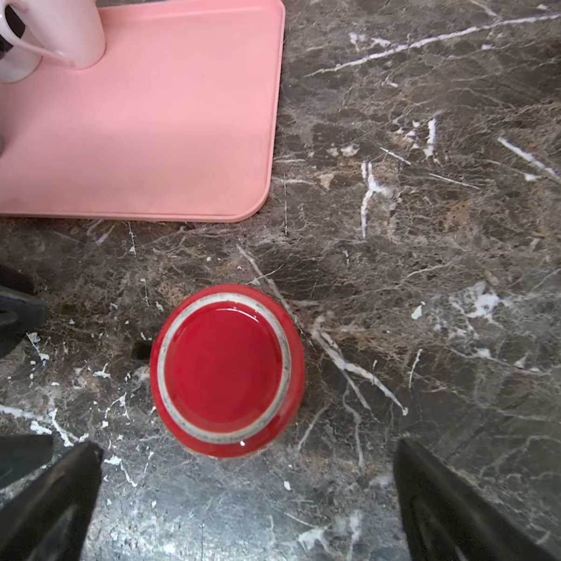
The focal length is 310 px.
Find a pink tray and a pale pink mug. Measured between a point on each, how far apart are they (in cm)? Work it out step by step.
Pink tray: at (141, 137), depth ≈ 32.5 cm
Pale pink mug: at (64, 22), depth ≈ 31.8 cm
Difference across the image ≈ 13.1 cm
Depth difference = 32.5 - 31.8 = 0.7 cm
Distance = √(difference across the image² + depth difference²) = √(13.1² + 0.7²) = 13.1 cm
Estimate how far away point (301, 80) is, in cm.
32.2
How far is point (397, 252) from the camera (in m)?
0.252
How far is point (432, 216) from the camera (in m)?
0.257
